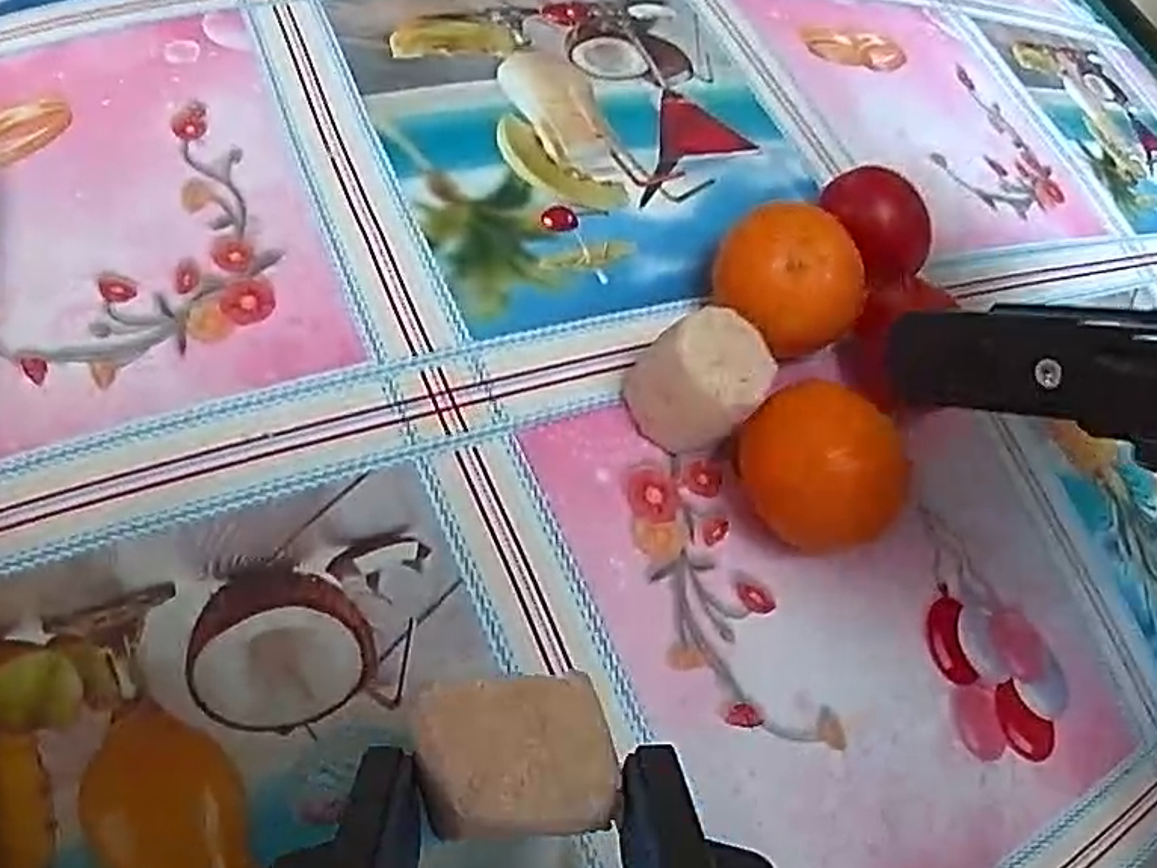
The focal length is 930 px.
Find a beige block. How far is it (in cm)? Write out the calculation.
Location: (515, 758)
Edge pixels: (418, 763), (617, 751)
Size in pixels = √((617 − 418)² + (763 − 751)²) = 199 px
Physical size ≈ 2.5 cm
Distance = focal length × physical size ÷ size in pixels = 930 × 2.5 ÷ 199 = 11.7 cm
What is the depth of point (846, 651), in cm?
18.7
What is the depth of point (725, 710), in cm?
17.5
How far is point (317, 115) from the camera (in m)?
0.215
